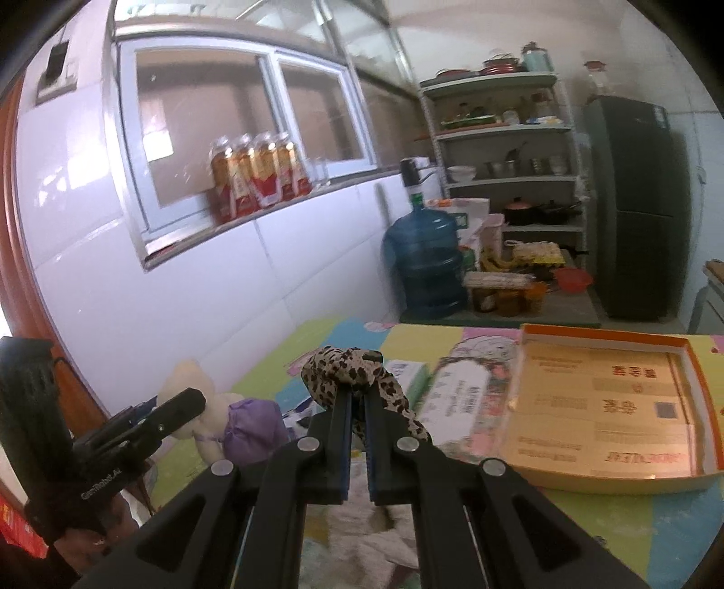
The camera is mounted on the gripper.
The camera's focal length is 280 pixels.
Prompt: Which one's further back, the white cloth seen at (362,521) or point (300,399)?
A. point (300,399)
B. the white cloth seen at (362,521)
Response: A. point (300,399)

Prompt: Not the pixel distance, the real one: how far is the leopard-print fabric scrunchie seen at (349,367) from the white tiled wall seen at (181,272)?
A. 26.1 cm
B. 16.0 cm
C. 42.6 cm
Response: C. 42.6 cm

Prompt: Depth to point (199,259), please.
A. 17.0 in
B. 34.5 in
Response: A. 17.0 in

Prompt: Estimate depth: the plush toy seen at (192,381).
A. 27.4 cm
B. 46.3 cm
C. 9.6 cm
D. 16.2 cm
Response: D. 16.2 cm

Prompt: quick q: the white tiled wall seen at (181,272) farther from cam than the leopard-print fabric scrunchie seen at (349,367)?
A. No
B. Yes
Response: B. Yes

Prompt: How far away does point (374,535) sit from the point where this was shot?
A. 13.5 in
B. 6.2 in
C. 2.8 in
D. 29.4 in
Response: B. 6.2 in

